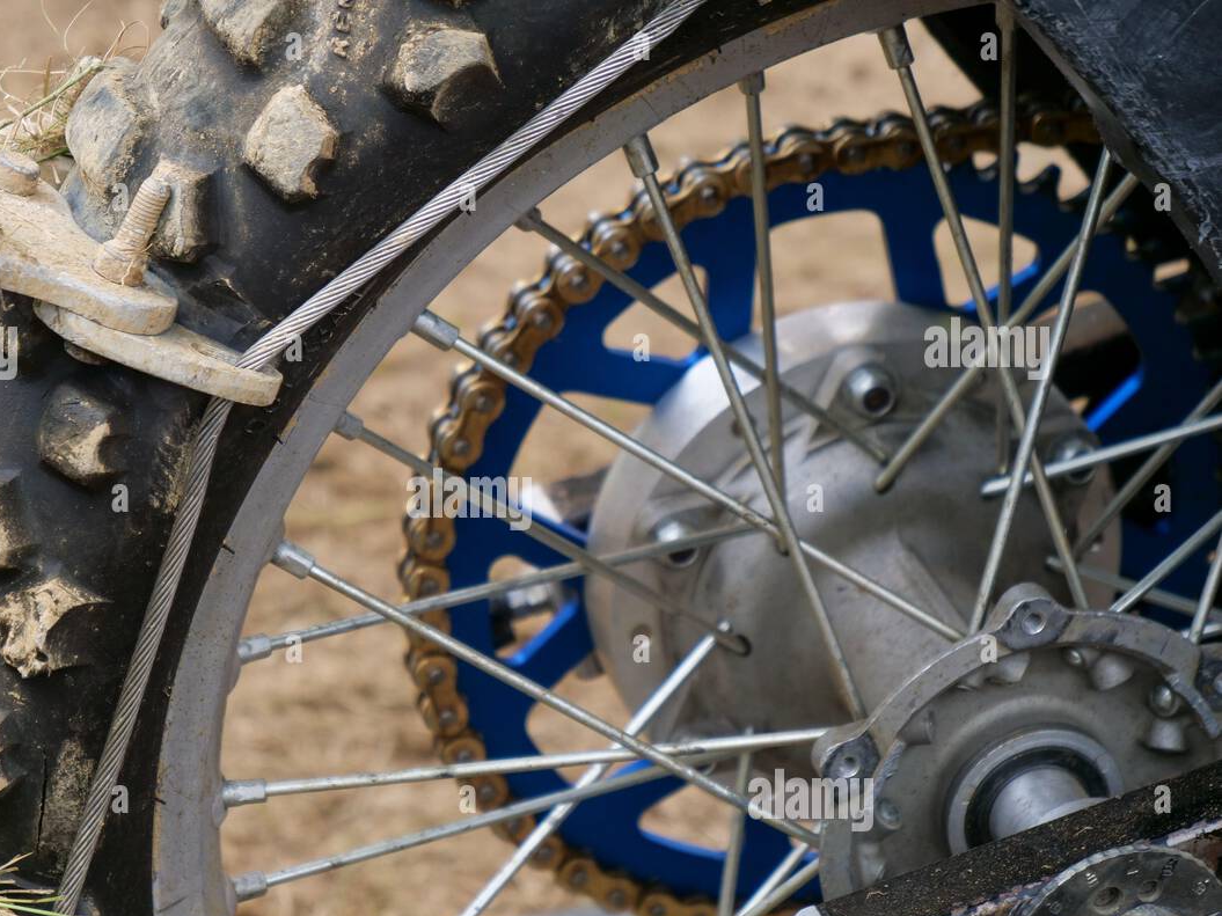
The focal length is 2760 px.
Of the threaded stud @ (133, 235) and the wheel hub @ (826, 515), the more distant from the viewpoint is the wheel hub.
